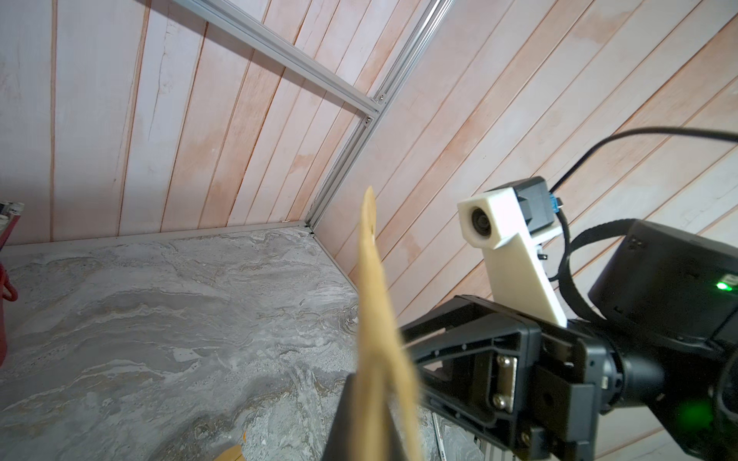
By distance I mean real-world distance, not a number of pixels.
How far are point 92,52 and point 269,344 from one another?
1.449 feet

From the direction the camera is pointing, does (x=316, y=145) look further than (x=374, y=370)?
Yes

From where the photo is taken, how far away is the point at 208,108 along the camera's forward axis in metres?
0.435

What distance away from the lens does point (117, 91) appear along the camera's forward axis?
1.126 feet

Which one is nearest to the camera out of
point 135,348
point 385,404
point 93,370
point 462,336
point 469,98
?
point 385,404

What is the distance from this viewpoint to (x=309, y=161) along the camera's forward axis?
2.273 ft

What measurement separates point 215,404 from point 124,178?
0.356 meters

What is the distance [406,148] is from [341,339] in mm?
476

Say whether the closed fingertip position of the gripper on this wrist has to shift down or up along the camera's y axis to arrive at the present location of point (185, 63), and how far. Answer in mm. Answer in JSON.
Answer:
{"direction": "up", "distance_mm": 285}

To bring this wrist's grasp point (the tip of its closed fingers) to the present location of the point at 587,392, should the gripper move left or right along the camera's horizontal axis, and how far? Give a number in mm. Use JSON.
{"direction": "right", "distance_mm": 105}

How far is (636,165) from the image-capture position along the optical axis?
18.80 inches

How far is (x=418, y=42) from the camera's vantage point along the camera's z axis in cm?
61.7

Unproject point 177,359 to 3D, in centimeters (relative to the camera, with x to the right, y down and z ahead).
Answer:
(-26.1, 16.3, 36.4)

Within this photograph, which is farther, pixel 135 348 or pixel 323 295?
pixel 323 295

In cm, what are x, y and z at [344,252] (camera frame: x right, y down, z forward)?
(-5.6, 4.9, 82.0)

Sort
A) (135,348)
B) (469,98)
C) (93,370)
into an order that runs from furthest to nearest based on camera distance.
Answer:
(469,98)
(135,348)
(93,370)

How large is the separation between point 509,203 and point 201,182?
548mm

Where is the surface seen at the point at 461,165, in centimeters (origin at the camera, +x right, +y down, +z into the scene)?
(24.0, -15.9, 62.8)

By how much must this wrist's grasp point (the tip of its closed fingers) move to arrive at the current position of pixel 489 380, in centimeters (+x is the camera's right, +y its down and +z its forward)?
(6.7, 2.1, 4.1)

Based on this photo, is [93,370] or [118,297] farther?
[118,297]

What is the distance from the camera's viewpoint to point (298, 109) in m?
0.561

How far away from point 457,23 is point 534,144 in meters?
0.315

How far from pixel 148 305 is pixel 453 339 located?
0.453 meters

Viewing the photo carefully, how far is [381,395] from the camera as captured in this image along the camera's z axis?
3.12 inches

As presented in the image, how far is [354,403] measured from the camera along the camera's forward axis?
3.01 inches

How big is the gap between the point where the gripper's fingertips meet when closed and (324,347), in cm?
46.3

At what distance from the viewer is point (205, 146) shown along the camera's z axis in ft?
1.546
